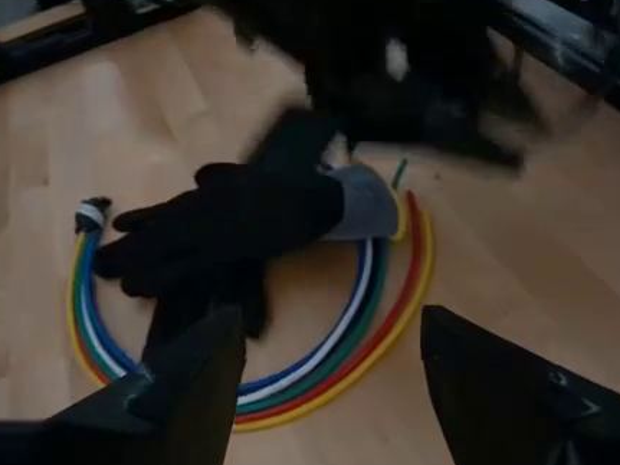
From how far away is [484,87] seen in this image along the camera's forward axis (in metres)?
0.21

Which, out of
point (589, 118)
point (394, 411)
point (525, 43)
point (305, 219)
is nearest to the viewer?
point (394, 411)

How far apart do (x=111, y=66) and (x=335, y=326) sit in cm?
46.1

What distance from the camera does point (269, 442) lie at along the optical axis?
26.8 cm

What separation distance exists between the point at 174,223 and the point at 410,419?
0.657ft

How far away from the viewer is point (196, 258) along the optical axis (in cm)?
31.5

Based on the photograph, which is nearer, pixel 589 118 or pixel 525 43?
pixel 589 118

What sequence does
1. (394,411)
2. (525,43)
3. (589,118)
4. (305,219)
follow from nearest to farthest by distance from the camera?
(394,411) → (305,219) → (589,118) → (525,43)

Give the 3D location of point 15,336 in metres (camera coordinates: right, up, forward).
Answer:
(-0.224, -0.079, 0.340)

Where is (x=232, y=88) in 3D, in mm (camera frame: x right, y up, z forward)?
(-84, 154, 501)

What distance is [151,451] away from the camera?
0.174ft

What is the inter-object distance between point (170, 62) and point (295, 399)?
0.44m

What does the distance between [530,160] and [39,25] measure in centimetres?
67.8

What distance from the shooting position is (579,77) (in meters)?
0.42

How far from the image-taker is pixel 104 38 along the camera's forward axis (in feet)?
2.00

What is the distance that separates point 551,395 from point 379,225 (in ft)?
0.85

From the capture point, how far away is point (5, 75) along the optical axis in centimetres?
58.8

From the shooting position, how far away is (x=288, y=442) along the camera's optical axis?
0.874ft

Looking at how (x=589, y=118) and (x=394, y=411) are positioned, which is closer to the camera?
(x=394, y=411)

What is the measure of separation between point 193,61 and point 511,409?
555 millimetres

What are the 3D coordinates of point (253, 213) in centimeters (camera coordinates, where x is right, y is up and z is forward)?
(-3.9, 1.3, 32.1)

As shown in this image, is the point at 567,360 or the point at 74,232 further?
the point at 74,232

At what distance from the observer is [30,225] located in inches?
16.28
